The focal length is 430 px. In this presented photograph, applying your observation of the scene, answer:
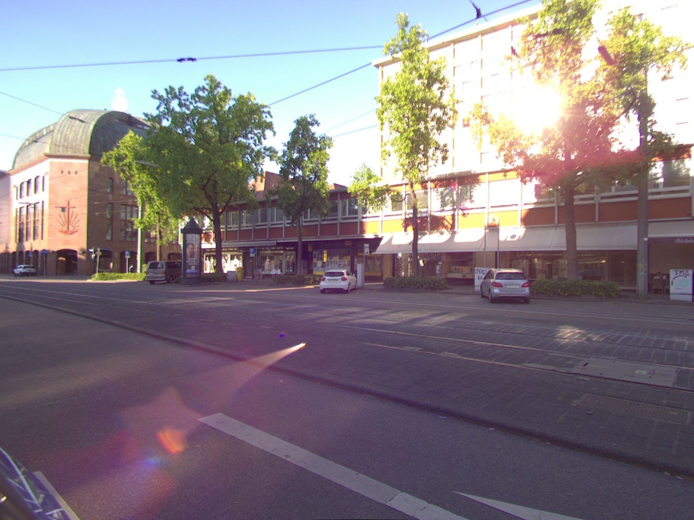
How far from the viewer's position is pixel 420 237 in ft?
107

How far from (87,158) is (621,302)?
216 ft

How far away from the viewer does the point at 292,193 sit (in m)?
32.3

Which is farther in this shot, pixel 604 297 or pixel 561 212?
pixel 561 212

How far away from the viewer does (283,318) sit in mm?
11253

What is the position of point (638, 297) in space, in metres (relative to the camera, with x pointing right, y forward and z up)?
(13.96, 20.22, -1.73)

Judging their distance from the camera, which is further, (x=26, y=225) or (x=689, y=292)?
(x=26, y=225)

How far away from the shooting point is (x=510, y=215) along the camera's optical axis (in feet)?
92.5

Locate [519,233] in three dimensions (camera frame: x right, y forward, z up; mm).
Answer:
(11188, 27635, 1647)

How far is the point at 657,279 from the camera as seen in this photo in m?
22.9

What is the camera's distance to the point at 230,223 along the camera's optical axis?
154 feet

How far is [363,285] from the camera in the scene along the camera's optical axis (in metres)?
30.3

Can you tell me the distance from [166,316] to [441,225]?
77.0 feet

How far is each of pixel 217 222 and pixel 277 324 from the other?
33.2 meters

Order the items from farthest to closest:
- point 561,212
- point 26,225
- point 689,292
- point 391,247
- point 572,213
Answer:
point 26,225 → point 391,247 → point 561,212 → point 572,213 → point 689,292

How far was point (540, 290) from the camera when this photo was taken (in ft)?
71.6

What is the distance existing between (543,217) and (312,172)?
61.1ft

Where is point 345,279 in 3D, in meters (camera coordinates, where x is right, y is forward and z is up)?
(-0.04, 25.92, -1.13)

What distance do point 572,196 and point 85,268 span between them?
61.8 m

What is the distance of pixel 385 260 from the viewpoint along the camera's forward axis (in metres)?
43.6

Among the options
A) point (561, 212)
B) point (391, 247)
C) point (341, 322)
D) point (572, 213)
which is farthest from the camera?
point (391, 247)

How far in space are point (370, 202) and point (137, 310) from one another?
18746 mm
